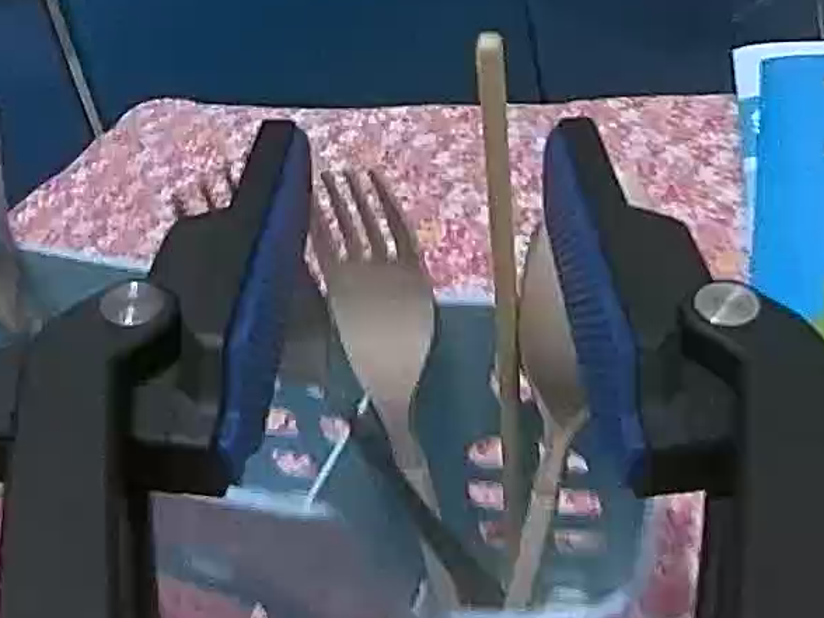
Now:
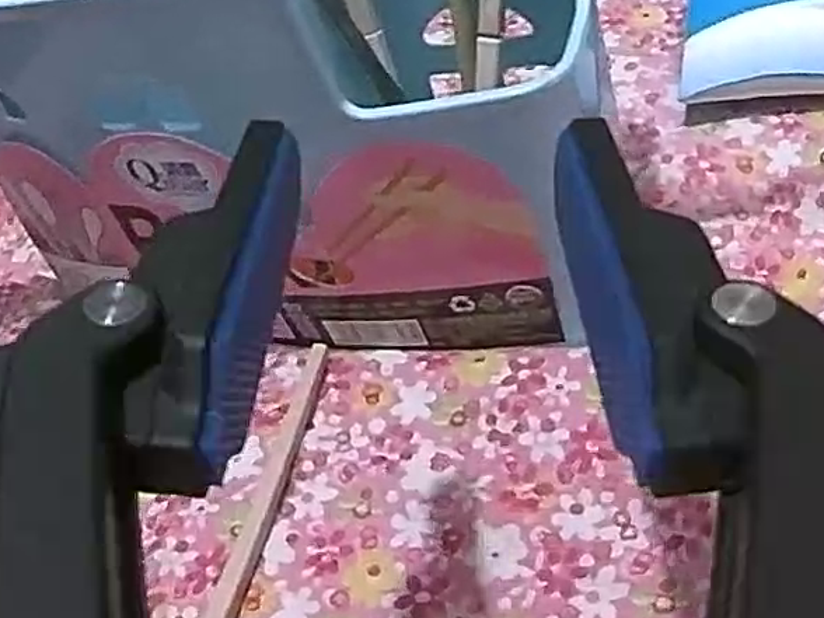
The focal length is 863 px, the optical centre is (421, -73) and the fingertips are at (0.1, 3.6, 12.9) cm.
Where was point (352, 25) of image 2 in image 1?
[396, 469]
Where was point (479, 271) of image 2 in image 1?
out of view
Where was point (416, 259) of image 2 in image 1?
out of view
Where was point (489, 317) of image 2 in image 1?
out of view
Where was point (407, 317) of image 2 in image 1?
out of view
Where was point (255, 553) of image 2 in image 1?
out of view
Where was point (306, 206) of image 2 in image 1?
out of view
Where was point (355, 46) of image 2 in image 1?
[398, 490]
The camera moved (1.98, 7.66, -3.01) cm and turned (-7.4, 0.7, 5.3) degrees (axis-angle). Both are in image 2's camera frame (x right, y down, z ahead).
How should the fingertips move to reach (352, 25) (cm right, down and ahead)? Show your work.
Match in image 1: (396, 469)
Lens distortion: too large to triangulate
Estimated depth ≈ 21.8 cm
Right of the camera = (x - centre x) · depth / focal length = (352 - 421) · 21.8 / 863 = -1.7 cm
Down from the camera = (y - centre y) · depth / focal length = (25 - (-73)) · 21.8 / 863 = 2.5 cm
From the fingertips = (right, down, depth) - fingertips = (-1.7, 2.5, 21.8) - (0.1, 3.6, 12.9) = (-1.8, -1.1, 8.9) cm
Would closing now pinch that exact spot? no
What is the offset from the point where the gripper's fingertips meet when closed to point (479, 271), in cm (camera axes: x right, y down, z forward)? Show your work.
Match in image 1: out of view, so can't triangulate
Estimated depth ≈ 18.6 cm
Right of the camera ≈ 1.3 cm
Down from the camera ≈ 7.9 cm
From the fingertips = (right, down, depth) - fingertips = (1.3, 7.9, 18.6) - (0.1, 3.6, 12.9) = (1.2, 4.3, 5.7) cm
Would closing now pinch that exact spot? no
